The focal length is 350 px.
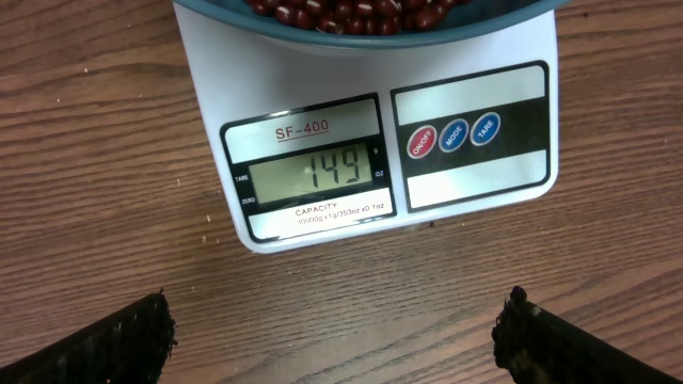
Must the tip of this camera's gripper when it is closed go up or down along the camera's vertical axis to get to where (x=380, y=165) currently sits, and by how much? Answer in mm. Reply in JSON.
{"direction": "up", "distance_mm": 46}

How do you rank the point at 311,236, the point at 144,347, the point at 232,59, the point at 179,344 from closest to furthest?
the point at 144,347 → the point at 232,59 → the point at 311,236 → the point at 179,344

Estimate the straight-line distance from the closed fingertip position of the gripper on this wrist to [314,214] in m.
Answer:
0.069

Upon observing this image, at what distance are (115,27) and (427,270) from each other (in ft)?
0.625

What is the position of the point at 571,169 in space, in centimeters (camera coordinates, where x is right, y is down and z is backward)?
(11.7, -1.2, -17.7)

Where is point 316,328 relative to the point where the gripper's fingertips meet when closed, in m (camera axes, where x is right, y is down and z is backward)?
(-0.013, 0.039, -0.090)

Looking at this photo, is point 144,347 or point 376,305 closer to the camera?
point 144,347

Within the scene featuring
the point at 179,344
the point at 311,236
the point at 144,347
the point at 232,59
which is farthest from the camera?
the point at 179,344

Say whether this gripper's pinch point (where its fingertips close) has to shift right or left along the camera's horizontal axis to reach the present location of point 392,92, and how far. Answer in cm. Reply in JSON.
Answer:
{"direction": "right", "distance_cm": 2.2}

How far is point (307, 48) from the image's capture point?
0.140 meters

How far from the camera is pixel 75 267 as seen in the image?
0.571 ft

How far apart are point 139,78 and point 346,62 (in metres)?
0.098

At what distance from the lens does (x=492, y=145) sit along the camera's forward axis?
0.155 meters

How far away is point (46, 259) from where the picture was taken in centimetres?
17.3

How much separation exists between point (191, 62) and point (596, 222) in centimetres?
21.2

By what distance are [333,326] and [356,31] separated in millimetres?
146

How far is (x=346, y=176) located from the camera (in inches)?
6.11

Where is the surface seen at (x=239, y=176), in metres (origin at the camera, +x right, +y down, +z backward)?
(-0.045, -0.007, -0.152)

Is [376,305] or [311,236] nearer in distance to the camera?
[311,236]

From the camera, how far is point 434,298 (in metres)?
0.185

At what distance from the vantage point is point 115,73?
0.524ft

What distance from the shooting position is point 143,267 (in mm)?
176

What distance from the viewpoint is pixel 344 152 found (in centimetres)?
15.2

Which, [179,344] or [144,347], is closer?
[144,347]

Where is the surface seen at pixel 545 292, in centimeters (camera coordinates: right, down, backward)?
(11.1, 5.5, -18.7)

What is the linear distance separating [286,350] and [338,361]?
0.029 metres

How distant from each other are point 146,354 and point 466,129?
0.140 metres
